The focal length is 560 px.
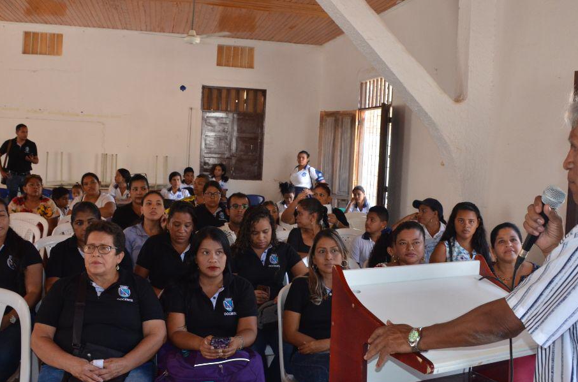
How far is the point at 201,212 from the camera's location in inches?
201

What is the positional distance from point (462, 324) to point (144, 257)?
266cm

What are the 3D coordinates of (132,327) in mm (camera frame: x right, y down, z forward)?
(-710, 619, 2626)

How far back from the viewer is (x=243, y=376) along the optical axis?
2586mm

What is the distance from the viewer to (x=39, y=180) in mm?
5552

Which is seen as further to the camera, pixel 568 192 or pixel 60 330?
pixel 568 192

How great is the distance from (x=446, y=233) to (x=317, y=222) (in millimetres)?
960

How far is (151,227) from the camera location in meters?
4.14

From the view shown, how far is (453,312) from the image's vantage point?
5.66 feet

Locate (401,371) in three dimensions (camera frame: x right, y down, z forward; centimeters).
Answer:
(42, 67, 211)

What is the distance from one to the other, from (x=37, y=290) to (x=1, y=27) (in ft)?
28.8

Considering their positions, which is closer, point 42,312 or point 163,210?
point 42,312

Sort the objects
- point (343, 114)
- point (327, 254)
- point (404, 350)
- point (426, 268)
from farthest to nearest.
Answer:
point (343, 114) > point (327, 254) > point (426, 268) > point (404, 350)

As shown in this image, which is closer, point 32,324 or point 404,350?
point 404,350

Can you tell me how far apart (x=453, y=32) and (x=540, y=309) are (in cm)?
535

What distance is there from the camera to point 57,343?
2560 millimetres

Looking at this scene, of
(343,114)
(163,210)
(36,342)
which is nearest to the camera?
(36,342)

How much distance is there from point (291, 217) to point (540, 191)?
8.08 ft

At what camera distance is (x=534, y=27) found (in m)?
4.69

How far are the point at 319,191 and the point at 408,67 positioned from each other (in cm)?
188

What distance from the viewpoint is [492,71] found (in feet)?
17.3

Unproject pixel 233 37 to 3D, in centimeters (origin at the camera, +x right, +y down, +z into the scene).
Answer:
(-107, -296, 1084)

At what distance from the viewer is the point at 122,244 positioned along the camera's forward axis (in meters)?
2.78
